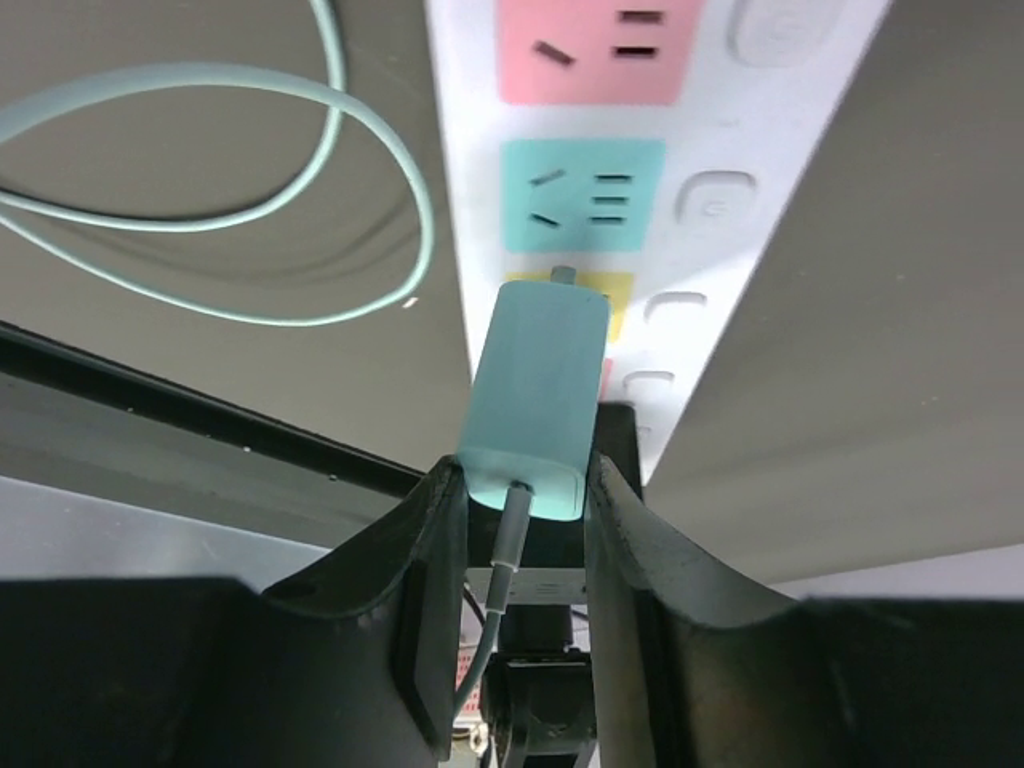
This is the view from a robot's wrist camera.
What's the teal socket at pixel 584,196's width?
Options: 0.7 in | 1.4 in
1.4 in
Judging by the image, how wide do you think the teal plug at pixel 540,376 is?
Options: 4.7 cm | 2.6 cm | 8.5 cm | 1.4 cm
2.6 cm
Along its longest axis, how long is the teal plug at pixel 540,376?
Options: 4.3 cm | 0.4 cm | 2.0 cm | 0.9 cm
4.3 cm
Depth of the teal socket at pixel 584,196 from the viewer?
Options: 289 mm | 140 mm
140 mm
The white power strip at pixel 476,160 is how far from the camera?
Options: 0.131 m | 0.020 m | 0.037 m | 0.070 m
0.131 m
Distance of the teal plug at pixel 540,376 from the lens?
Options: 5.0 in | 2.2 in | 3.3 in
5.0 in
